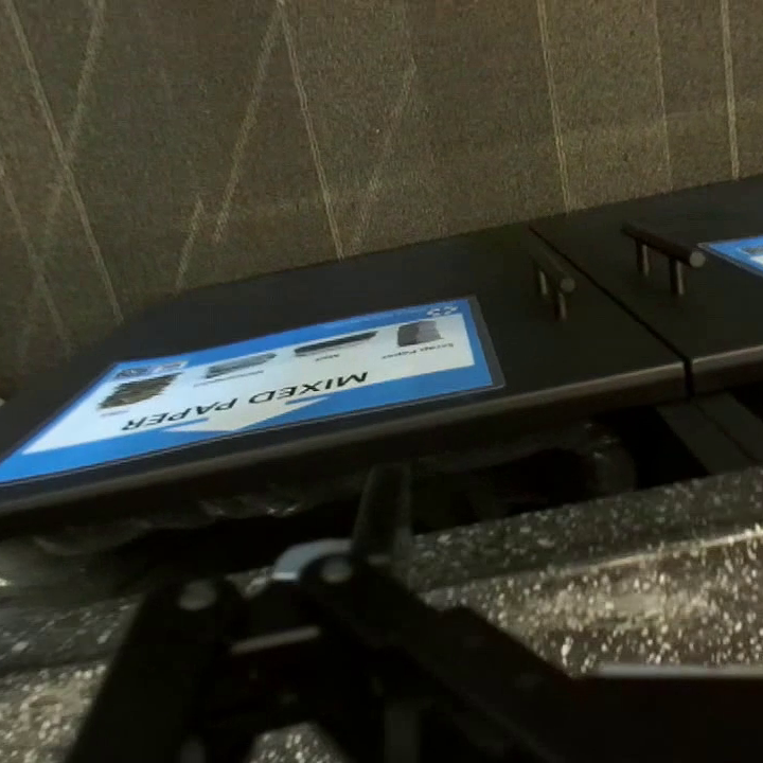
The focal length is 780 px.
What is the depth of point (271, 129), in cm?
94.7
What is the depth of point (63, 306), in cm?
101.1
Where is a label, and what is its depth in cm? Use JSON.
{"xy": [335, 369], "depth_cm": 49.4}
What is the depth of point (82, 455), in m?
0.435
